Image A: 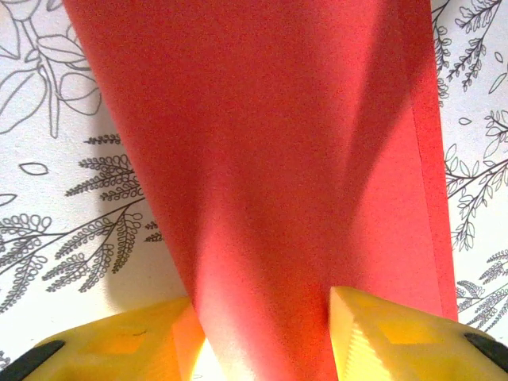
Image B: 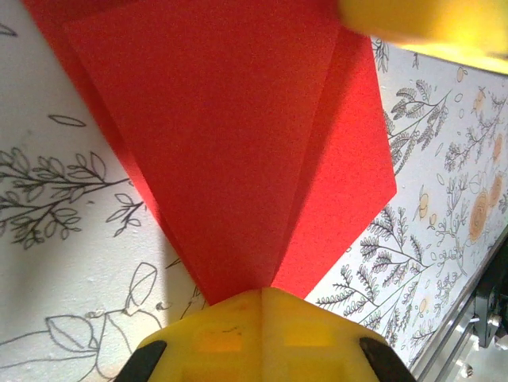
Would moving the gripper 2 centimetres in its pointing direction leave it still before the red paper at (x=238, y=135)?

nope

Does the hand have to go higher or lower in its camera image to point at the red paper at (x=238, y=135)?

up

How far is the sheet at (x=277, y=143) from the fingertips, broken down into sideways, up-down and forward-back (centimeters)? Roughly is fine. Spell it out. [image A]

right: zero centimetres, up: five centimetres, forward: one centimetre

